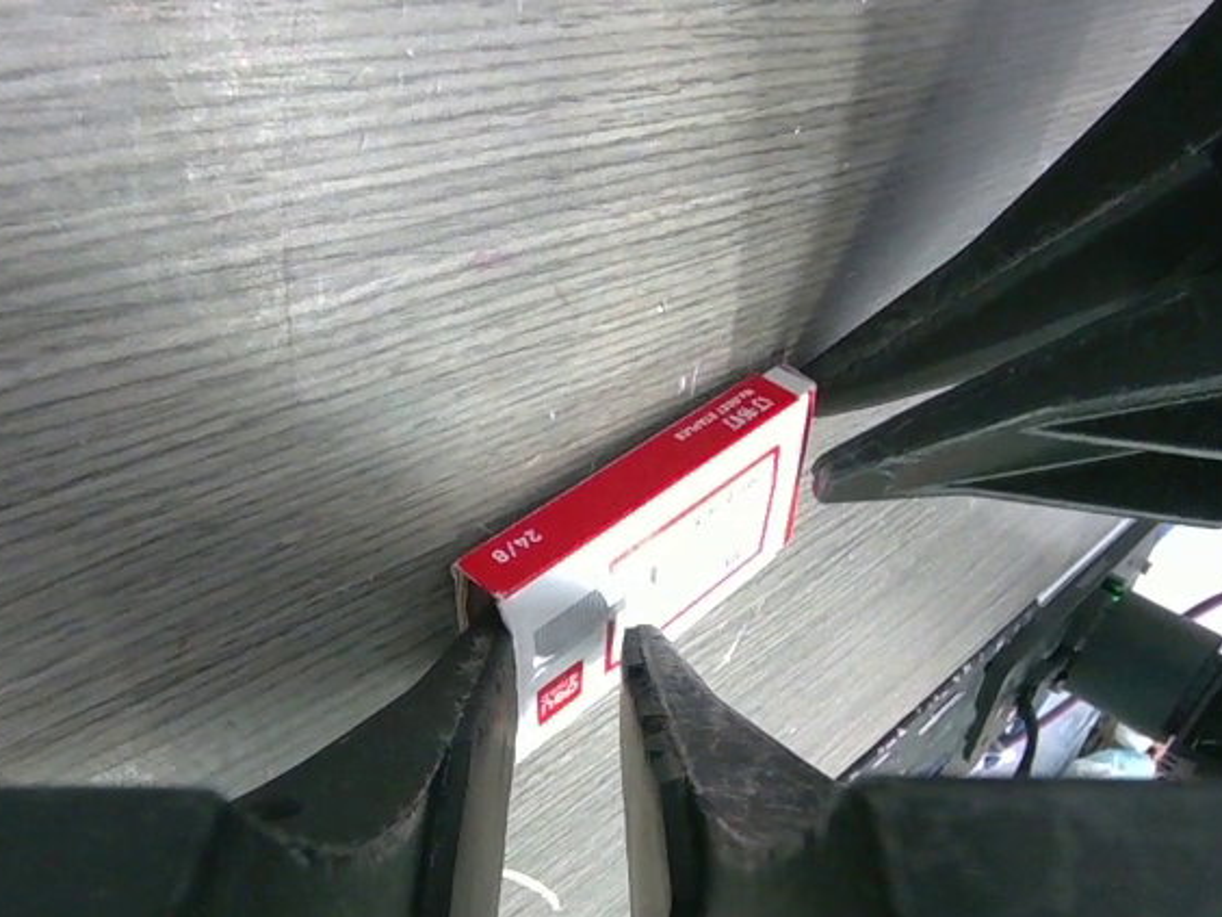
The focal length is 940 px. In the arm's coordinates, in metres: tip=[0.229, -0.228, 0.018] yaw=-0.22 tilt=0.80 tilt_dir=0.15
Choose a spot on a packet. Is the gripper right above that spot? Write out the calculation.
Packet: at (677, 512)
Where the gripper would land: (558, 638)
Offset right in the image ≈ 0.022 m
Offset up in the image ≈ 0.016 m
Image right, in the arm's axes = (cos(yaw), sin(yaw)) = (cos(-0.22), sin(-0.22)) = (0.976, -0.218)
Image up, in the arm's axes = (-sin(yaw), cos(yaw)) = (0.218, 0.976)
Move = offset right * image right + offset up * image up = 0.022 * (0.976, -0.218) + 0.016 * (0.218, 0.976) = (0.025, 0.011) m
Target = tip + move = (0.229, -0.228) + (0.025, 0.011) = (0.254, -0.217) m
Distance to move = sqrt(0.025^2 + 0.011^2) = 0.027 m
Lined up (within 0.02 m)? 0.027 >= 0.02, so no
